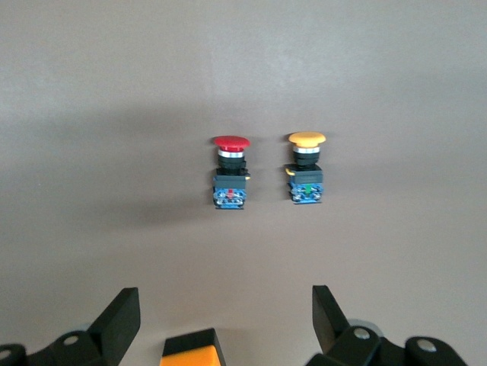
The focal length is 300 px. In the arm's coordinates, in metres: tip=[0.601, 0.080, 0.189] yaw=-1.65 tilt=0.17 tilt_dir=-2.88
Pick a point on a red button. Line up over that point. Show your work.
Red button: at (230, 172)
Going straight down, the gripper lands at: (224, 196)
Gap right in the picture ≈ 0.008 m
Gap up in the picture ≈ 0.026 m
Picture right, in the arm's axes = (cos(yaw), sin(yaw)) = (cos(-1.65), sin(-1.65)) = (-0.079, -0.997)
Picture up, in the arm's axes = (-sin(yaw), cos(yaw)) = (0.997, -0.079)
Move = gap right * picture right + gap up * picture up = 0.008 * (-0.079, -0.997) + 0.026 * (0.997, -0.079) = (0.025, -0.010) m
New position = tip + move = (0.601, 0.080) + (0.025, -0.010) = (0.626, 0.070) m
Distance to move = sqrt(0.025^2 + (-0.010)^2) = 0.027 m
Lined up before the move (within 0.02 m)? 0.027 >= 0.02, so no
